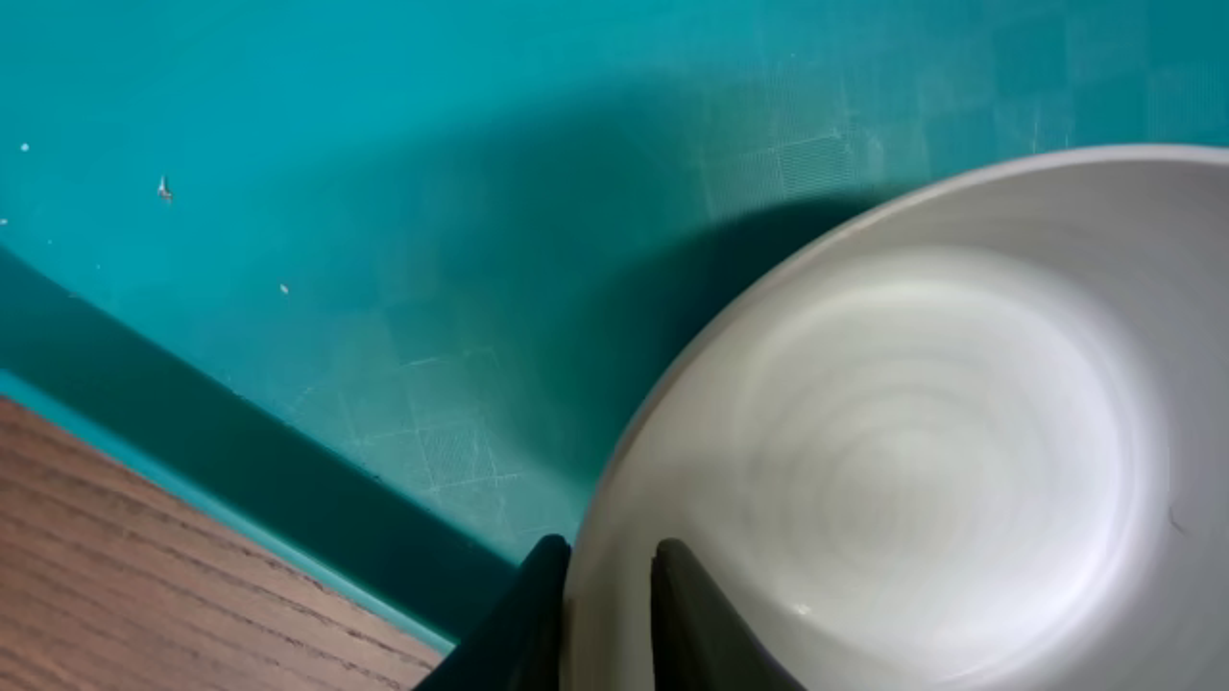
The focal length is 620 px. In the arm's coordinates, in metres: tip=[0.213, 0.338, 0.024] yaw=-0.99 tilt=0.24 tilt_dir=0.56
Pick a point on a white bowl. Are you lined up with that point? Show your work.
White bowl: at (924, 450)
Where the gripper would land: (607, 571)
Offset right in the picture: about 0.054 m
Offset up in the picture: about 0.015 m
Picture right, in the arm's axes = (cos(yaw), sin(yaw)) = (cos(-0.99), sin(-0.99)) = (0.549, -0.836)
Picture up, in the arm's axes = (-sin(yaw), cos(yaw)) = (0.836, 0.549)
Move = offset right * picture right + offset up * picture up = 0.054 * (0.549, -0.836) + 0.015 * (0.836, 0.549) = (0.042, -0.037) m
Goal = tip + move = (0.213, 0.338) + (0.042, -0.037) = (0.255, 0.301) m
Distance to move = sqrt(0.042^2 + (-0.037)^2) = 0.056 m
Lined up (within 0.02 m)? 0.056 >= 0.02, so no
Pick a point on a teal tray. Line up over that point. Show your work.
Teal tray: at (360, 336)
Where the gripper would land: (607, 571)
Offset right in the picture: about -0.047 m
Offset up in the picture: about 0.032 m
Picture right, in the arm's axes = (cos(yaw), sin(yaw)) = (cos(-0.99), sin(-0.99)) = (0.549, -0.836)
Picture up, in the arm's axes = (-sin(yaw), cos(yaw)) = (0.836, 0.549)
Move = offset right * picture right + offset up * picture up = -0.047 * (0.549, -0.836) + 0.032 * (0.836, 0.549) = (0.001, 0.057) m
Goal = tip + move = (0.213, 0.338) + (0.001, 0.057) = (0.214, 0.395) m
Distance to move = sqrt(0.001^2 + 0.057^2) = 0.057 m
Already lined up (within 0.02 m)? 0.057 >= 0.02, so no
